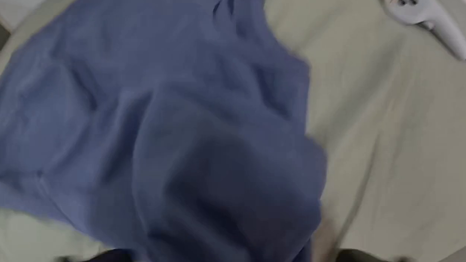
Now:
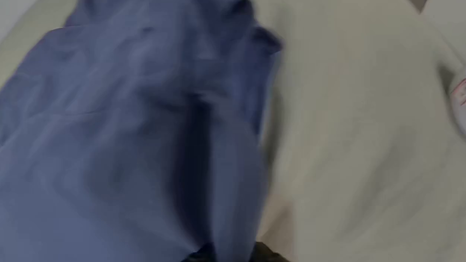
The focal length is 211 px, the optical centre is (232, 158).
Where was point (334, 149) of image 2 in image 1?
out of view
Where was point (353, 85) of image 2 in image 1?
out of view
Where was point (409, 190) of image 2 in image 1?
[349, 18]
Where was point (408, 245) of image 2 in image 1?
[355, 38]
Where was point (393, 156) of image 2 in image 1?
[335, 5]
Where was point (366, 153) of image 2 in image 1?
[318, 2]
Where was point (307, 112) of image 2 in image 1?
out of view
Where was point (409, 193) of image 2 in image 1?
[349, 19]
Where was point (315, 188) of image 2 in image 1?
[287, 8]
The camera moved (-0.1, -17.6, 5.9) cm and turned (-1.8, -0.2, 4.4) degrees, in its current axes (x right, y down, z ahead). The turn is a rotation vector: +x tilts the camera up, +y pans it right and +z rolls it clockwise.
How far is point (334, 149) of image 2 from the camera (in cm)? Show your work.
In image 1: out of view, so can't triangulate
Estimated depth ≈ 11.3 cm
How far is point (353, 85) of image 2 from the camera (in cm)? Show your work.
In image 1: out of view, so can't triangulate
Estimated depth ≈ 12.1 cm
